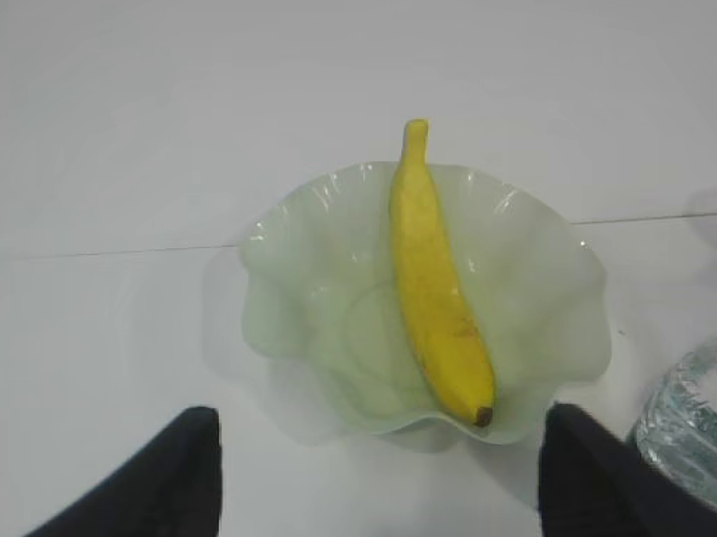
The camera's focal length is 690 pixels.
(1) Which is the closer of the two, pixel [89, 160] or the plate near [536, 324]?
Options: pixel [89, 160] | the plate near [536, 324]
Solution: the plate near [536, 324]
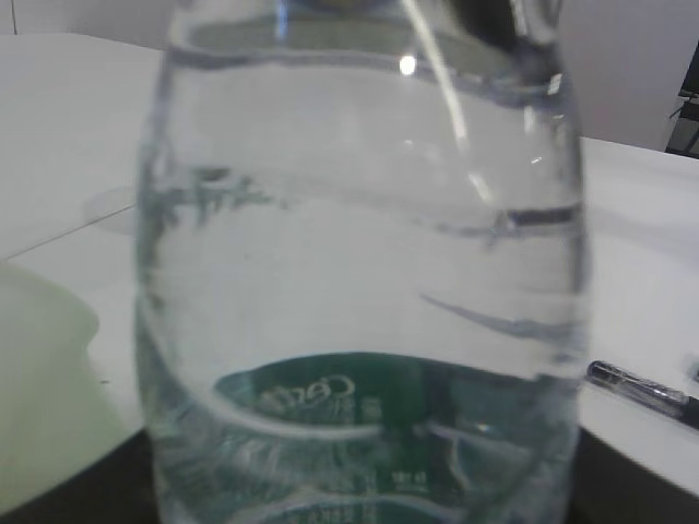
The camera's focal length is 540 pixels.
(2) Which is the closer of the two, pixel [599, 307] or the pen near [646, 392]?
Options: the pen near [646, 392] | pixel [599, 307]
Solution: the pen near [646, 392]
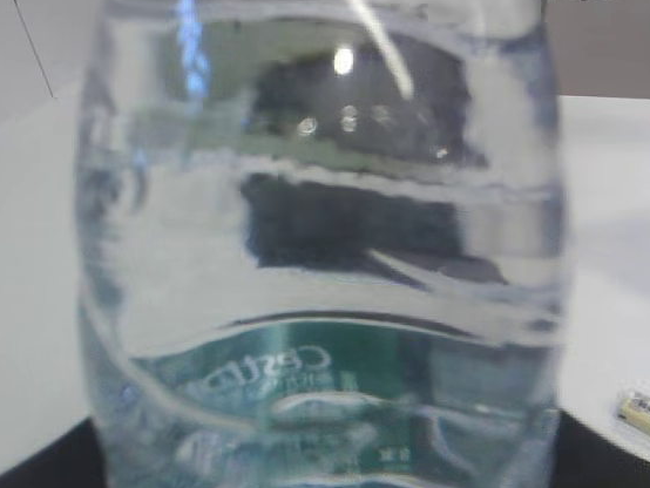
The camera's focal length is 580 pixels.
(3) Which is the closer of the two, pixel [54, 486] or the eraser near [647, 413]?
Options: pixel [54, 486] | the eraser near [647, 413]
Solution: pixel [54, 486]
